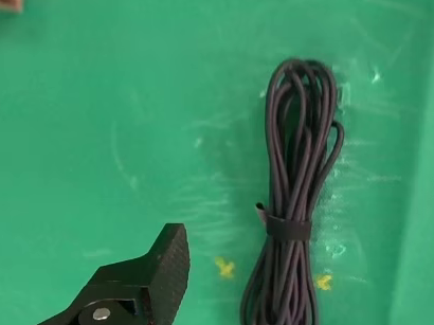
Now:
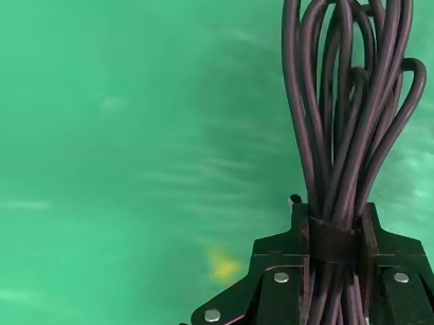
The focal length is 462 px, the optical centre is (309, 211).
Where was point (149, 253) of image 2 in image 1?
hidden
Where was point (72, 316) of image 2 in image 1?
hidden
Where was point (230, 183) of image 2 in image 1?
[211, 215]
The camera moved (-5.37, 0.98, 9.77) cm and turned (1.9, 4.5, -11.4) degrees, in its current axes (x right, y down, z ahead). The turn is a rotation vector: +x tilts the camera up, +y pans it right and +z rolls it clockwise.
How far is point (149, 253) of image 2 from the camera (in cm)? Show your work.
In image 1: hidden, so can't triangulate
Estimated depth ~ 20.8 cm
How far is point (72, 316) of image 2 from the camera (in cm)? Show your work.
In image 1: hidden, so can't triangulate
Estimated depth ~ 21.5 cm
